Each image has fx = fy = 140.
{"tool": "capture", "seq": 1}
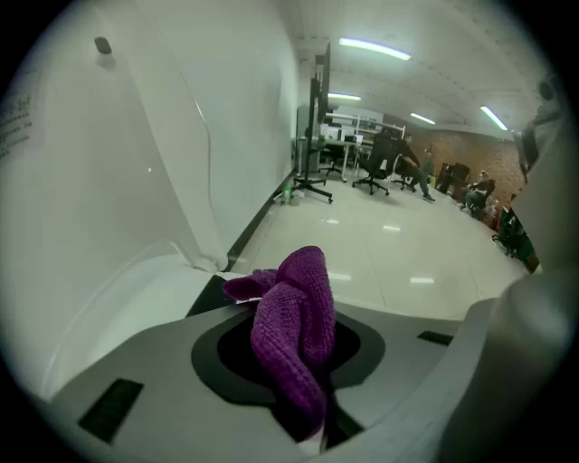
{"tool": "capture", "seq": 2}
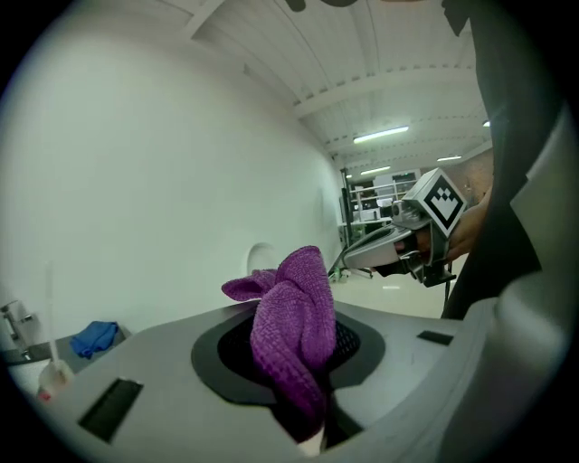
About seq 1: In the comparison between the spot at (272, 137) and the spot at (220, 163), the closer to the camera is the spot at (220, 163).
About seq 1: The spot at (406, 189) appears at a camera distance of 2811 mm.
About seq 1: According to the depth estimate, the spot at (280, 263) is 847 mm from the camera.
